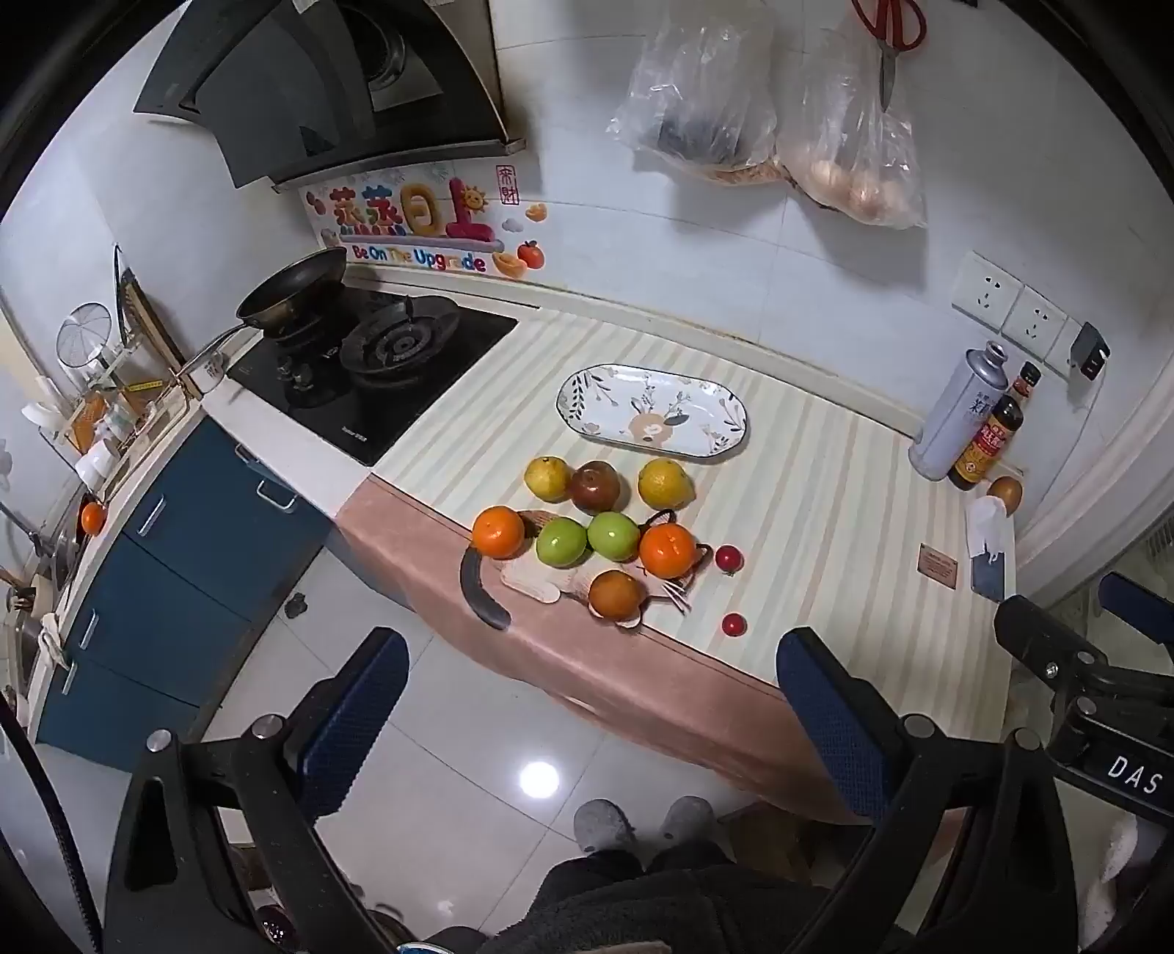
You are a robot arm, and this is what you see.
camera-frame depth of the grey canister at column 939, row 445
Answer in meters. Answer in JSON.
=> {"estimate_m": 0.525}
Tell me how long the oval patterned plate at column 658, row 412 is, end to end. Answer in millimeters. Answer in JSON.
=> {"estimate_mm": 281}
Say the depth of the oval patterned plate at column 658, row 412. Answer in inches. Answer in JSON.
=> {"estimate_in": 25.9}
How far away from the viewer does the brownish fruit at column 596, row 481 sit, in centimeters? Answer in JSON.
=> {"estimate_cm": 53.8}
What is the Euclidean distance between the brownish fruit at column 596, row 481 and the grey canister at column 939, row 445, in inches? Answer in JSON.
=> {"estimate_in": 20.5}
